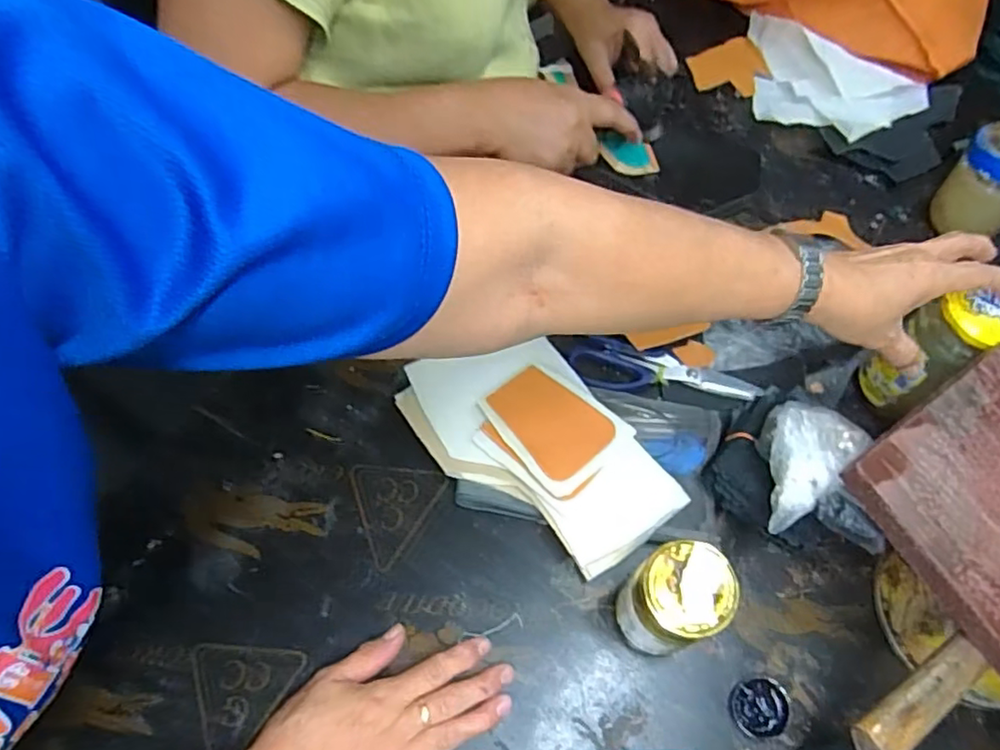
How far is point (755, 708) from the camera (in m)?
0.447
